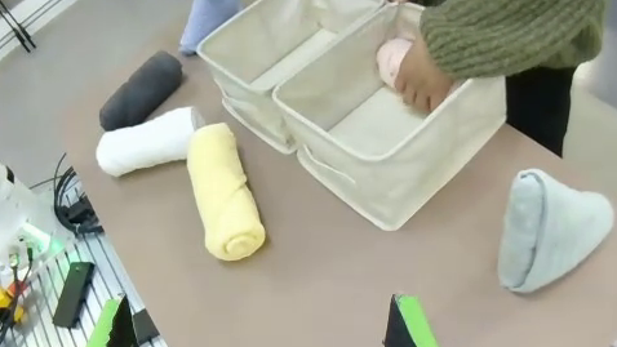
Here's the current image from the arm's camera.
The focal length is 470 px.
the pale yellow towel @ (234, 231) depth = 62.7 centimeters
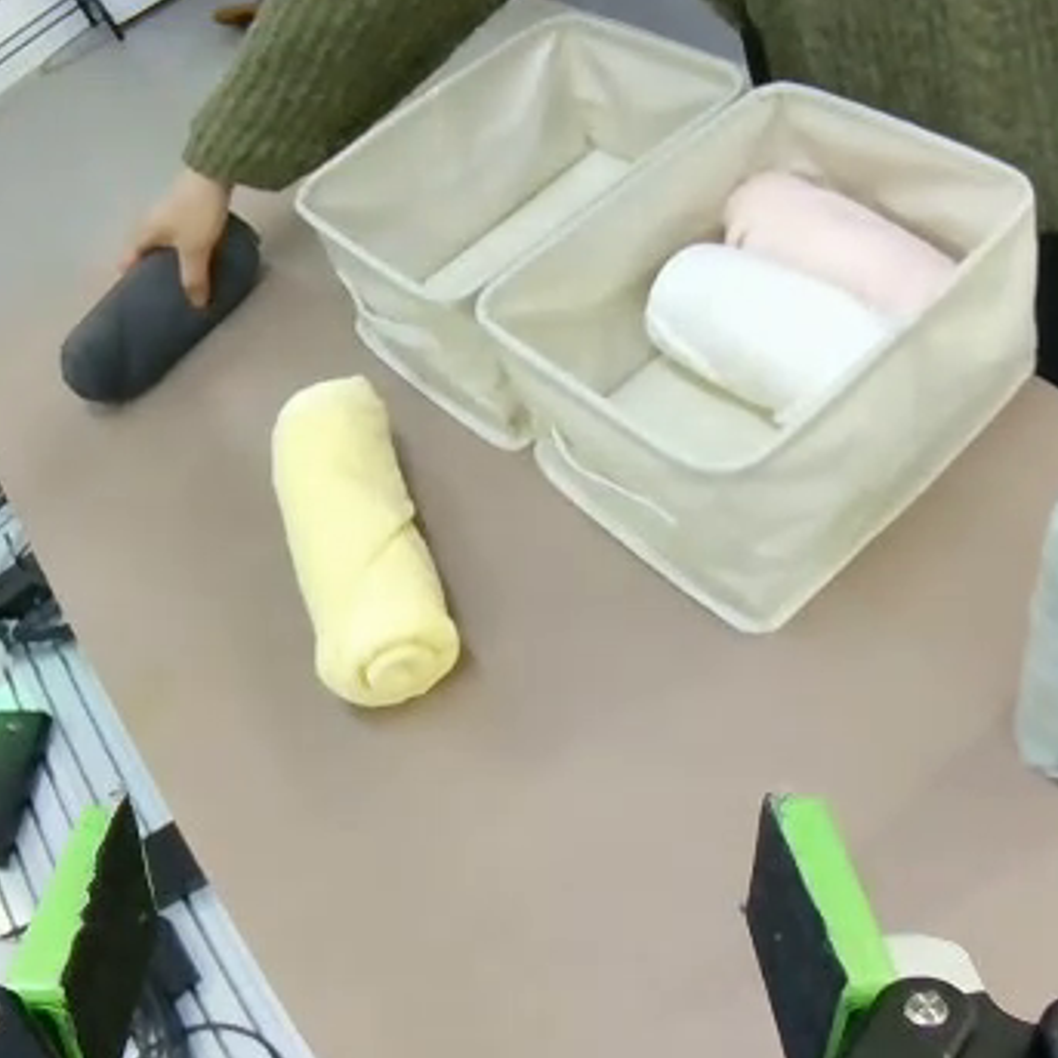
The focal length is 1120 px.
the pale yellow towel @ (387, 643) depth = 62.6 centimeters
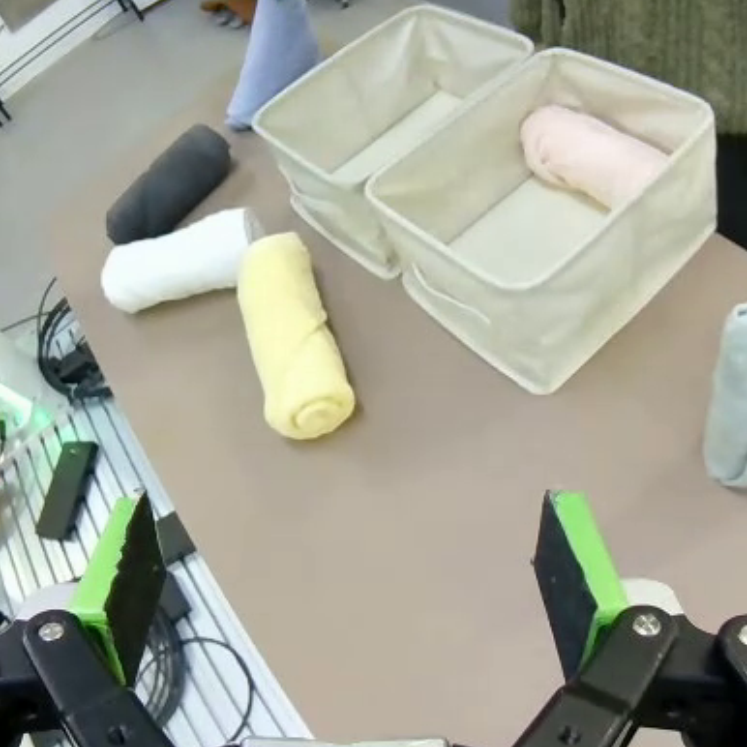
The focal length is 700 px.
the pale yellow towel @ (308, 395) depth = 62.7 centimeters
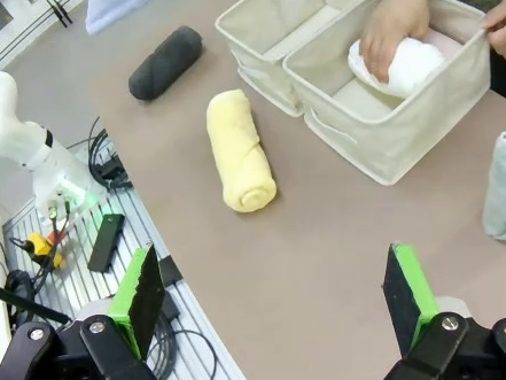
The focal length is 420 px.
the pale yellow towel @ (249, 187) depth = 62.6 centimeters
